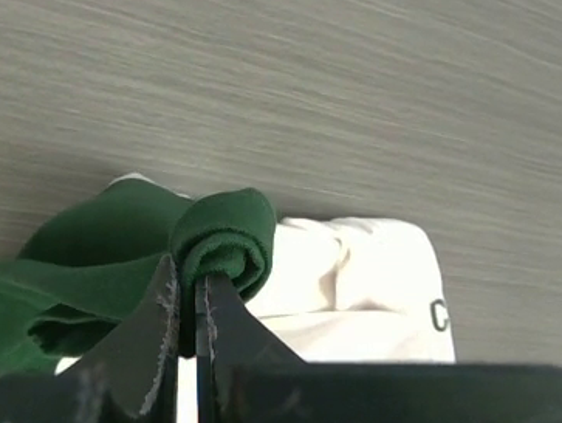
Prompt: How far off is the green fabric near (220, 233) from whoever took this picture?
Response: 14.4cm

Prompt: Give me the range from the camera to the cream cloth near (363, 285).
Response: 47.3cm

